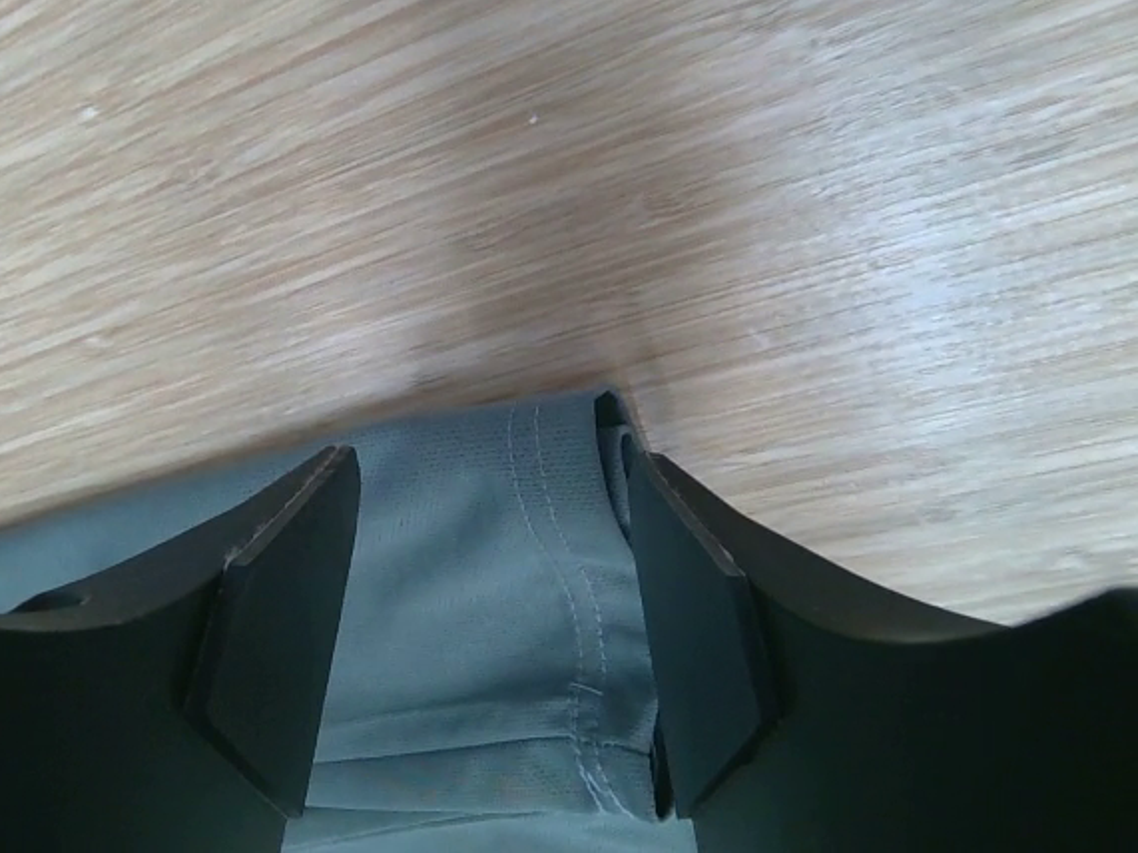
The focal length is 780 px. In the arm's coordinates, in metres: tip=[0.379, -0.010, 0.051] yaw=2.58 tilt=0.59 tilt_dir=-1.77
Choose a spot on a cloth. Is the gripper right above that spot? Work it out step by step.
Cloth: pixel (489, 712)
Where the gripper would land: (520, 414)
Gap right in the picture ≈ -0.007 m
Gap up in the picture ≈ -0.085 m
Picture right, in the arm's axes = (cos(yaw), sin(yaw)) = (cos(2.58), sin(2.58)) = (-0.846, 0.533)
Picture up, in the arm's axes = (-sin(yaw), cos(yaw)) = (-0.533, -0.846)
Move = gap right × picture right + gap up × picture up = -0.007 × (-0.846, 0.533) + (-0.085) × (-0.533, -0.846) = (0.051, 0.068) m
New position = tip + move = (0.379, -0.010) + (0.051, 0.068) = (0.430, 0.058) m
Length of the move = √(0.051² + 0.068²) = 0.085 m
Lined up (within 0.02 m)? 0.085 ≥ 0.02, so no
